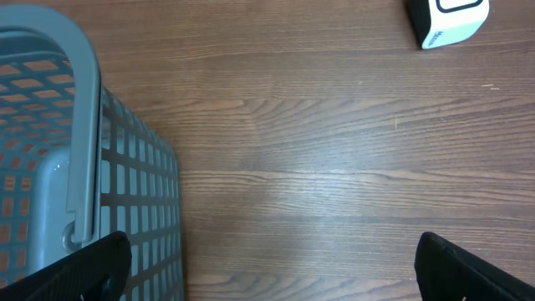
Lateral shift needed to align the end effector with the grey basket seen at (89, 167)?
[1] right by 11.0 centimetres
[2] left by 11.0 centimetres
[2]

How far must you still advance to be level with the grey basket?
[1] 7.4 centimetres
[2] 1.9 centimetres
[3] 3.7 centimetres
[1]

